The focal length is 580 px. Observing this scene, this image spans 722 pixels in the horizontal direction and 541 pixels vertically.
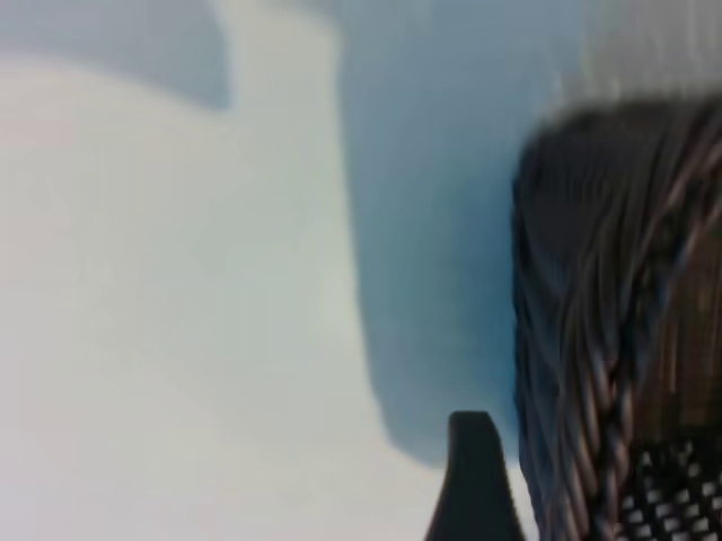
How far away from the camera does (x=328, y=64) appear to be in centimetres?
16.6

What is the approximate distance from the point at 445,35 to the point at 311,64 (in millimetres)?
39

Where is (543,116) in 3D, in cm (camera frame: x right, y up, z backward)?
(5.3, 4.2, -17.9)

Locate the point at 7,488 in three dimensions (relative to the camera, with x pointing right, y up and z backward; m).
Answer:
(-0.125, -0.081, -0.204)

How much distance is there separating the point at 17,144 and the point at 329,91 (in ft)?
0.29

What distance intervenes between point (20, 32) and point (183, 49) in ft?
0.13

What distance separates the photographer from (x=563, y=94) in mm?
177

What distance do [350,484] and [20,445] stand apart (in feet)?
0.38

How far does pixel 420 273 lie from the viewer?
195 mm

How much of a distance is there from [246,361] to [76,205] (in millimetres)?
72

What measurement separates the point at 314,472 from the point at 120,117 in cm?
14.2

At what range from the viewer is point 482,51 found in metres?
0.17

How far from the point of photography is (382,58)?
16.7 centimetres

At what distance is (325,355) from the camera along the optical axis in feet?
0.66

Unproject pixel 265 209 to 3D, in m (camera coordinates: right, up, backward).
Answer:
(-0.031, 0.014, -0.179)

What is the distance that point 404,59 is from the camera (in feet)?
0.55

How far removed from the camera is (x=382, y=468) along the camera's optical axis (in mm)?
226

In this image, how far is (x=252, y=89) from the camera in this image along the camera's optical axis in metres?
0.17
